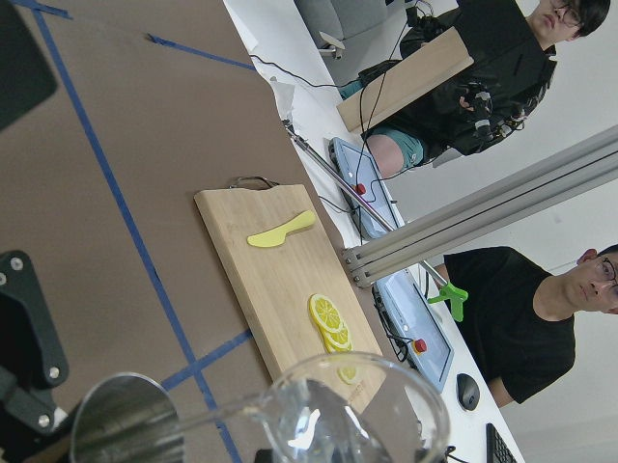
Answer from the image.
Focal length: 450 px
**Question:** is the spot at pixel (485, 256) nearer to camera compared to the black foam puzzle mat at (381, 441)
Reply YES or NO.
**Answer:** Not in frame.

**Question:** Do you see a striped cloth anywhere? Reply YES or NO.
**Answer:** NO.

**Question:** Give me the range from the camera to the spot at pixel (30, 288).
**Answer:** 0.171 m.

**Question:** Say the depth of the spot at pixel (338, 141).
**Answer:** 1.187 m.

